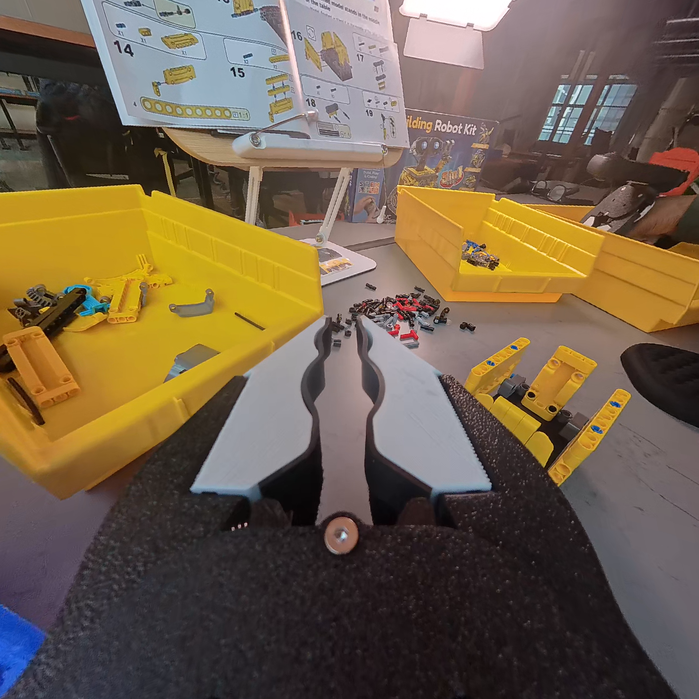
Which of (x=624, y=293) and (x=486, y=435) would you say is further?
(x=624, y=293)

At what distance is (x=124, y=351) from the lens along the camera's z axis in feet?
0.87

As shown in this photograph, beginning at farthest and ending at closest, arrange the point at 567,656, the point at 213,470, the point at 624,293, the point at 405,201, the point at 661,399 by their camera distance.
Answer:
the point at 405,201
the point at 624,293
the point at 661,399
the point at 213,470
the point at 567,656

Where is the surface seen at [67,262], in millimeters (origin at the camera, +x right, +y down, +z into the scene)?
(-310, -95, 322)

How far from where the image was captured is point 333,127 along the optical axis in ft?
1.16

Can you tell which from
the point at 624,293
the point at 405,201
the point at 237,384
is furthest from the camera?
the point at 405,201

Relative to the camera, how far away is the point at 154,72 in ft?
0.79

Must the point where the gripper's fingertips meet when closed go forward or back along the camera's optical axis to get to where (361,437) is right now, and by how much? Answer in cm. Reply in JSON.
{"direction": "forward", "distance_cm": 7.1}

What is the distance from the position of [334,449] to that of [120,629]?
0.18m

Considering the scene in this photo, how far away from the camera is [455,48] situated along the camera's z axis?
609 mm

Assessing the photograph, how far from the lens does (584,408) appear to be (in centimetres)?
27.3

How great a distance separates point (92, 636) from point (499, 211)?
0.71 meters

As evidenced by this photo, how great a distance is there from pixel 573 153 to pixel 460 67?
13.903 feet

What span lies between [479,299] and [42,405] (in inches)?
18.71

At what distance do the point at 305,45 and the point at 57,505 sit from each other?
46.2 centimetres

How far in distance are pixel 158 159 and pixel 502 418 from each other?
7.666 feet

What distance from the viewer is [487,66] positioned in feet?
2.07

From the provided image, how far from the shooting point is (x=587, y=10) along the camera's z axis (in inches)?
80.21

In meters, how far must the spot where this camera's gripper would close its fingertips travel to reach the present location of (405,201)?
0.47

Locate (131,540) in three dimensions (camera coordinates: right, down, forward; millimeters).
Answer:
(-41, 36, 55)

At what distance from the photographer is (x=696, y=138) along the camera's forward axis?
3262 millimetres

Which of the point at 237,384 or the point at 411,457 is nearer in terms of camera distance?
the point at 411,457

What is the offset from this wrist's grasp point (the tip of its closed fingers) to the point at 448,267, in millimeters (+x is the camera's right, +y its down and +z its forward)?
(134, -97, 244)

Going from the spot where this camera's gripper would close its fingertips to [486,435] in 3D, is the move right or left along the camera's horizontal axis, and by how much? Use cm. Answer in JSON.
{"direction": "right", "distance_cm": 3.6}

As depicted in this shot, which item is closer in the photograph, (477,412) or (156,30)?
(477,412)

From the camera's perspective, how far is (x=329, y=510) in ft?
0.59

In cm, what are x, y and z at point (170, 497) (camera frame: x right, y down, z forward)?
(-3.8, 3.1, 6.2)
